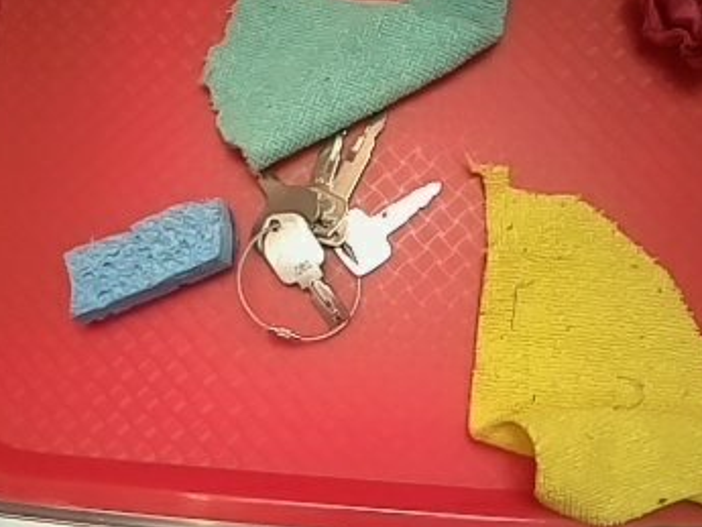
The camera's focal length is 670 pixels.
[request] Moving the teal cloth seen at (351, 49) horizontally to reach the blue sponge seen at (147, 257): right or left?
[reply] left
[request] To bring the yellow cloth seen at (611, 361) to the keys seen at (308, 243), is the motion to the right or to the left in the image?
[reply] left
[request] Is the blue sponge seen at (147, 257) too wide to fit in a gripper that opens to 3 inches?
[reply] no
